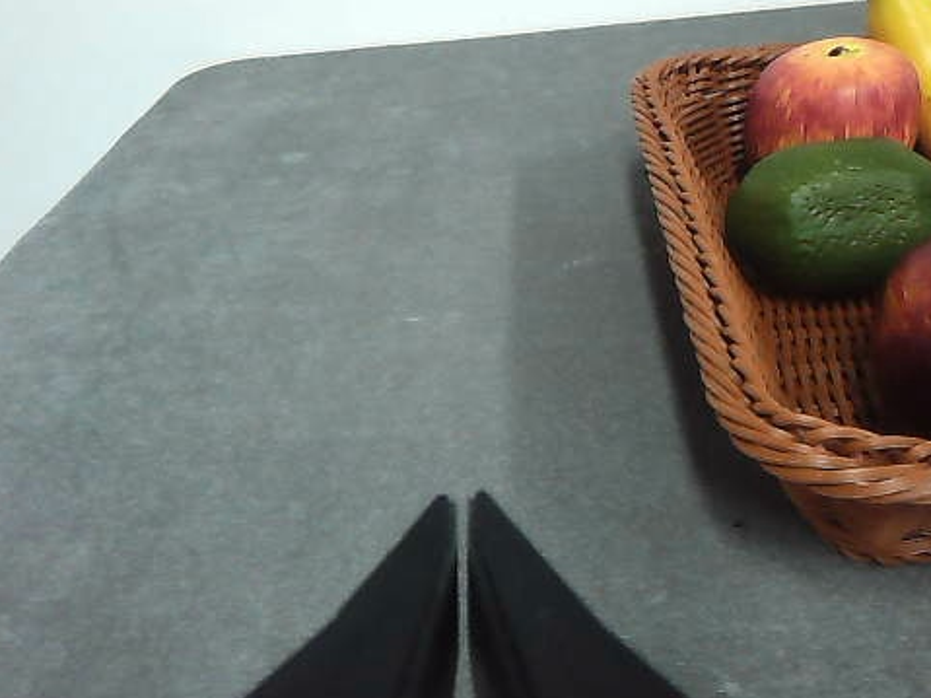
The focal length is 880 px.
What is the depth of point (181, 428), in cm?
32.7
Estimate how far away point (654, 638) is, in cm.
23.4
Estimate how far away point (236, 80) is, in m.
0.694
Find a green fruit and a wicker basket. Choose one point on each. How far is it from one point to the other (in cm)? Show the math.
Green fruit: at (827, 214), depth: about 30.8 cm
Wicker basket: at (887, 496), depth: about 19.6 cm
Offset in the image plane: about 8.1 cm
Depth offset = 30.8 - 19.6 = 11.2 cm
Distance = sqrt(offset in the image plane^2 + depth offset^2) = sqrt(8.1^2 + 11.2^2) = 13.8 cm
